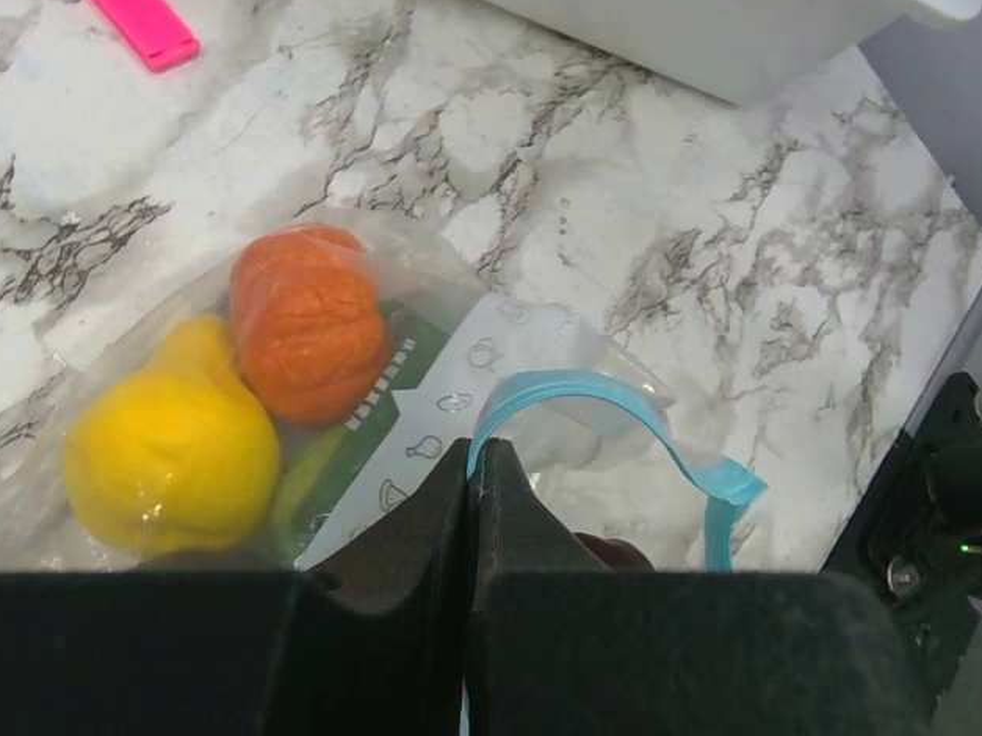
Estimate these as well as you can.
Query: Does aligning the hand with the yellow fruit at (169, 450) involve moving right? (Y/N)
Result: N.
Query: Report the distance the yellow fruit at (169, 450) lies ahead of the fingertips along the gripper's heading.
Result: 2.9 centimetres.
